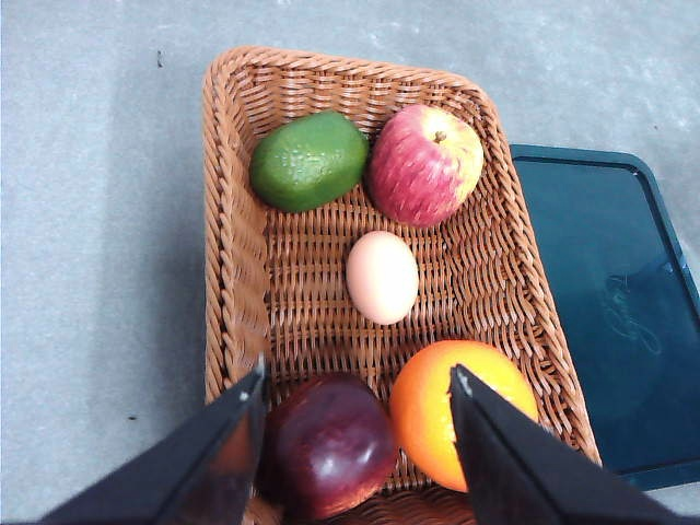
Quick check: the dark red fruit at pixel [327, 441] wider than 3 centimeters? yes
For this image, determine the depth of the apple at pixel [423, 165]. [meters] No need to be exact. 0.30 meters or so.
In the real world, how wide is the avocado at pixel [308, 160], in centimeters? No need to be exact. Probably around 5 centimeters.
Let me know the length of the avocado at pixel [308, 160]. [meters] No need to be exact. It comes to about 0.08 meters.
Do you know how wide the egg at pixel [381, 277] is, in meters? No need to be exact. I'd estimate 0.04 meters.
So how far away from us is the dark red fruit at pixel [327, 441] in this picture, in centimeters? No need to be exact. Depth: 22 centimeters.
